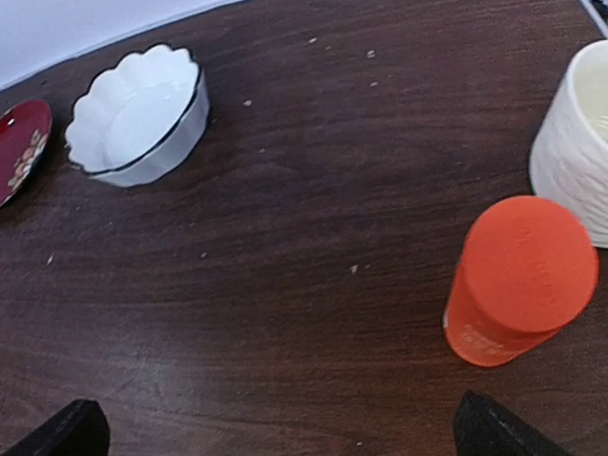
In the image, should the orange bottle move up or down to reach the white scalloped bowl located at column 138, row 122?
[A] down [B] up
[B]
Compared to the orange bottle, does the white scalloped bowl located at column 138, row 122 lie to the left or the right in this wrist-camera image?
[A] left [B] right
[A]
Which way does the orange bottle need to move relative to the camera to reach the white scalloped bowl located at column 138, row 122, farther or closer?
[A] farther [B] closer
[A]
